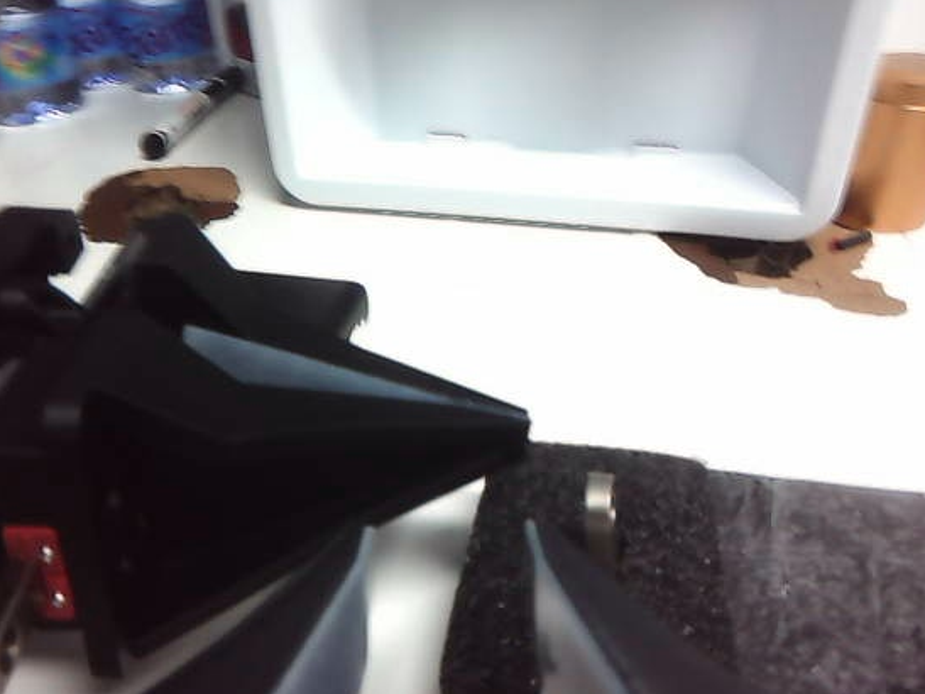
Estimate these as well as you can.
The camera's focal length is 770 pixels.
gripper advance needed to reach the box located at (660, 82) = 11.2 in
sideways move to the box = right by 4.0 in
